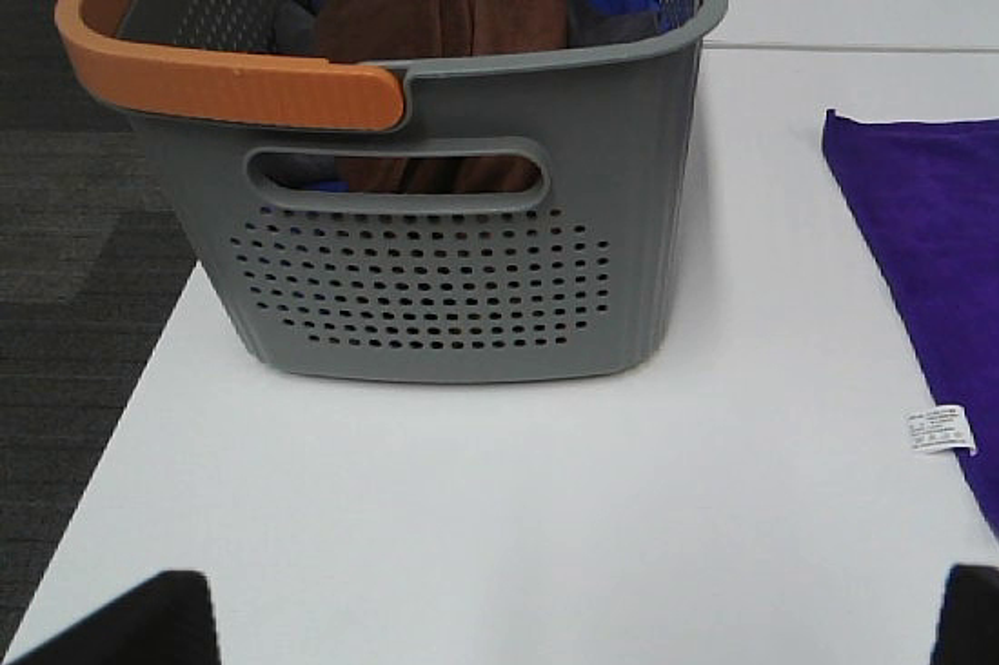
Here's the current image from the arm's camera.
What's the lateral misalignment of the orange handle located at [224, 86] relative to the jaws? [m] Left: 0.123 meters.
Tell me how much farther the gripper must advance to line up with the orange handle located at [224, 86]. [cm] Roughly 24.3 centimeters.
